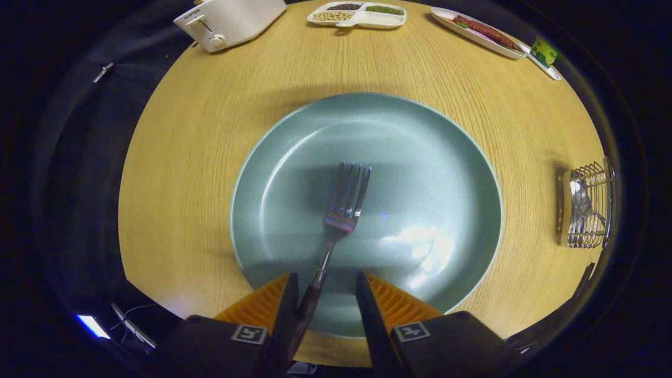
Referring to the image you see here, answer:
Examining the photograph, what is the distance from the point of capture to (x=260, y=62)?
210mm

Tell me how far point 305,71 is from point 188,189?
200 mm

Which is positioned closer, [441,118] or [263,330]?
[263,330]

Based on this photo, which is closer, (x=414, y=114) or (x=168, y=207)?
(x=414, y=114)

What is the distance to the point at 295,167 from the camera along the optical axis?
15.9 centimetres

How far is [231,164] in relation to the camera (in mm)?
178

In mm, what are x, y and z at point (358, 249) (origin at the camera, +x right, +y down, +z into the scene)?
(17, 53, 147)

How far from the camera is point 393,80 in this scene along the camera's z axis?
175mm

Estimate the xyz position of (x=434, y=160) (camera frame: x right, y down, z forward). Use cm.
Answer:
(8.0, -2.7, 14.9)

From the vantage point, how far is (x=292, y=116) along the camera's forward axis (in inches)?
5.71

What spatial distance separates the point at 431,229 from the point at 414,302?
70 millimetres

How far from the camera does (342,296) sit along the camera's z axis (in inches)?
5.50

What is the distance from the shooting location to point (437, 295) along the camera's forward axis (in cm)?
12.5

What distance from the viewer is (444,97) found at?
0.537 feet

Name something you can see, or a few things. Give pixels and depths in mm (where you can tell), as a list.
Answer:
- wire cutlery holder [587, 206]
- white toaster [233, 13]
- round pale green plate [273, 172]: 157 mm
- light wooden table [187, 154]: 192 mm

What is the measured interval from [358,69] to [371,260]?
0.216 m

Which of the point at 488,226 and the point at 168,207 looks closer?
the point at 488,226

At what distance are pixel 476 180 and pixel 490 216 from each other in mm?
35
